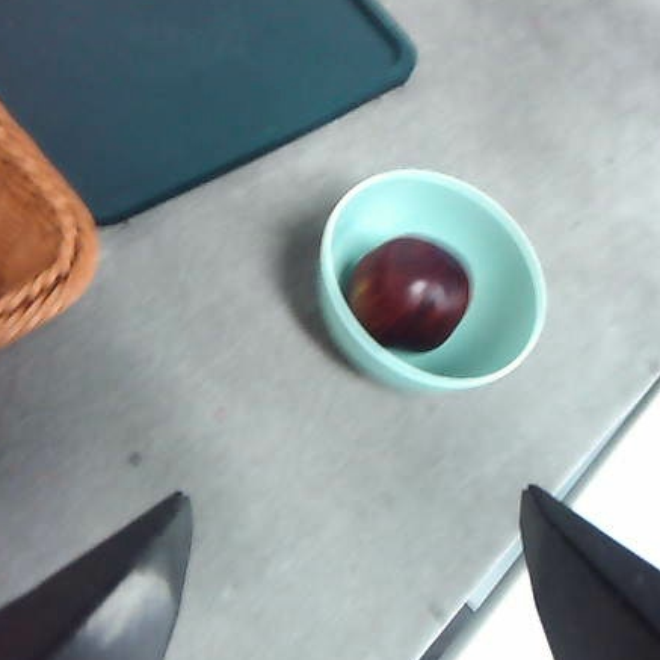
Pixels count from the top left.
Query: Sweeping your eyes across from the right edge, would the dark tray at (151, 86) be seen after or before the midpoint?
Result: after
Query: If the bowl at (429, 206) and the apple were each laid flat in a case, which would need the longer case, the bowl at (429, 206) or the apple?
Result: the bowl
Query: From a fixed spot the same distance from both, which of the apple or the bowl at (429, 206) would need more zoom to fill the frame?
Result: the apple
